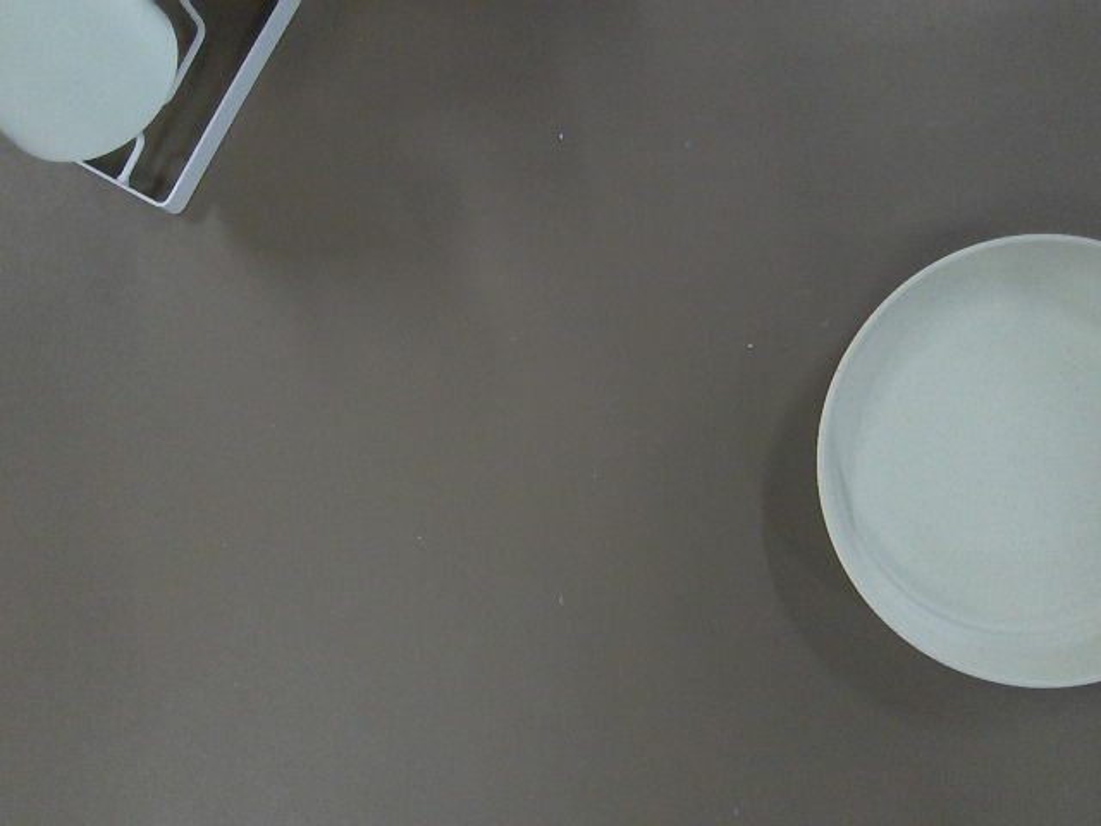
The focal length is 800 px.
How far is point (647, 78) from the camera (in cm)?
37.8
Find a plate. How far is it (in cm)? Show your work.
Pixel: (960, 425)
Opposite edges: (959, 252), (959, 670)
Size in pixels = 670 - 252 = 418 px
Real size ≈ 18.3 cm
Distance = focal length · real size / size in pixels = 800 · 18.3 / 418 = 35.0 cm
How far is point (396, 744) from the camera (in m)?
0.38
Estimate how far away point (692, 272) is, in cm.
37.7
